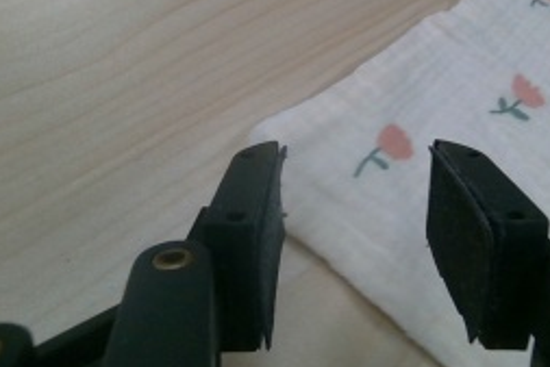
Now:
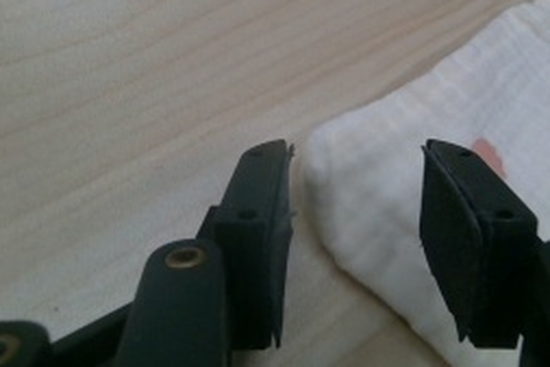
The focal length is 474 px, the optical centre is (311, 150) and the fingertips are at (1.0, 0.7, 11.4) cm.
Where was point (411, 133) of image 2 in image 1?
[334, 124]
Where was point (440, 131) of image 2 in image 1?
[357, 121]
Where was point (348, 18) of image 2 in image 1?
[288, 35]
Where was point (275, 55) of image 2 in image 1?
[227, 69]
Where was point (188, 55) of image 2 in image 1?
[158, 74]
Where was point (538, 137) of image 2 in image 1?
[444, 121]
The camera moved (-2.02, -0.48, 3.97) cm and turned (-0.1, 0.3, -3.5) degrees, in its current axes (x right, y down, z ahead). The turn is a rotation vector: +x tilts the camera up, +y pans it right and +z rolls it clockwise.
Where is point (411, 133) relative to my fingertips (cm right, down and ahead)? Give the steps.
In image 1: (334, 124)
Lens distortion: small
Corrected for the turn = (334, 124) rotated by (0.1, -0.3, 3.5) degrees = (333, 125)
Shift in x = 333 - 411 = -78 px
Pixels from centre = 333 - 311 = 22 px
Depth = (focal length · move right - pixels from centre · move ahead) / shift = (474 · (-2.02) - 22 · 3.97) / (-78) = (-957.48 - 87.34) / (-78) = -1044.82 / (-78) = 13.4 cm
Right of the camera = (x - centre x) · depth / focal length = (411 - 311) · 13.4 / 474 = 2.8 cm
Down from the camera = (y - centre y) · depth / focal length = (133 - 150) · 13.4 / 474 = -0.5 cm
From the fingertips = (right, down, depth) - fingertips = (2.8, -0.5, 13.4) - (1.0, 0.7, 11.4) = (1.8, -1.2, 2.0) cm
If I closed now, would that point be between the fingertips? no
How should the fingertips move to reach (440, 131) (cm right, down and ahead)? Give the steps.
In image 1: (357, 121)
Lens distortion: small
Corrected for the turn = (357, 121) rotated by (0.1, -0.3, 3.5) degrees = (356, 123)
Shift in x = 356 - 440 = -84 px
Pixels from centre = 356 - 311 = 45 px
Depth = (focal length · move right - pixels from centre · move ahead) / shift = (474 · (-2.02) - 45 · 3.97) / (-84) = (-957.48 - 178.65) / (-84) = -1136.13 / (-84) = 13.5 cm
Right of the camera = (x - centre x) · depth / focal length = (440 - 311) · 13.5 / 474 = 3.7 cm
Down from the camera = (y - centre y) · depth / focal length = (131 - 150) · 13.5 / 474 = -0.5 cm
From the fingertips = (right, down, depth) - fingertips = (3.7, -0.5, 13.5) - (1.0, 0.7, 11.4) = (2.7, -1.2, 2.1) cm
If I closed now, would that point be between the fingertips? no
